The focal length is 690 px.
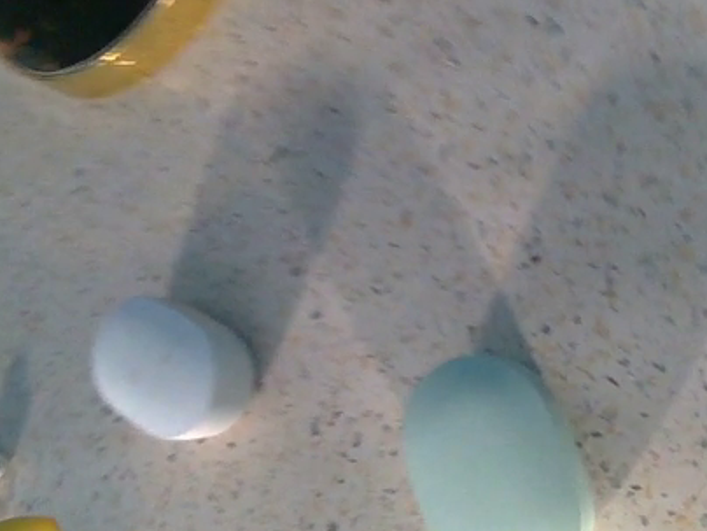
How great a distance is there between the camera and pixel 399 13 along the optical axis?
0.232 metres

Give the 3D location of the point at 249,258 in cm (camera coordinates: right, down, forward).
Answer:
(-3.7, -0.2, 24.7)

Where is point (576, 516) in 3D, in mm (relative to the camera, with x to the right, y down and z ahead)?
(52, 58, 153)

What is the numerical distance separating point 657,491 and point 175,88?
229 mm

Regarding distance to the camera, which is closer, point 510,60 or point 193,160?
point 510,60

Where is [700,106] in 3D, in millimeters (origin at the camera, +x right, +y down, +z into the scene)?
(91, -42, 176)

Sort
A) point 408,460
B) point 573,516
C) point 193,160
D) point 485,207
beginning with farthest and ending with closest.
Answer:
point 193,160 > point 485,207 > point 408,460 > point 573,516

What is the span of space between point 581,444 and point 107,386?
156mm

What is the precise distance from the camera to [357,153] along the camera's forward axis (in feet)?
0.757

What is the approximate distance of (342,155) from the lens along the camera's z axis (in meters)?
0.234

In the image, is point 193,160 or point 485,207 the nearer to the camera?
point 485,207

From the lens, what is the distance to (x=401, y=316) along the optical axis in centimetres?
21.0

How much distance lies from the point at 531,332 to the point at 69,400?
194 millimetres

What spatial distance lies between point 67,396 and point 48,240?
0.071 meters

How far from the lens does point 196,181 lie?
0.267 m

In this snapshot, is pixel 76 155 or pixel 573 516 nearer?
pixel 573 516

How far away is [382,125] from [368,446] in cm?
10.3

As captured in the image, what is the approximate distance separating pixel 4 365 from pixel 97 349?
0.311 feet

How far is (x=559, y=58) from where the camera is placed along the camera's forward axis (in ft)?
0.654

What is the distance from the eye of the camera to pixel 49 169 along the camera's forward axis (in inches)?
12.50

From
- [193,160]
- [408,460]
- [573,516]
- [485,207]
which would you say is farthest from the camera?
[193,160]

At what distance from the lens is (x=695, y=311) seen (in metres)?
0.167

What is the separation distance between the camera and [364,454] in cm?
20.8
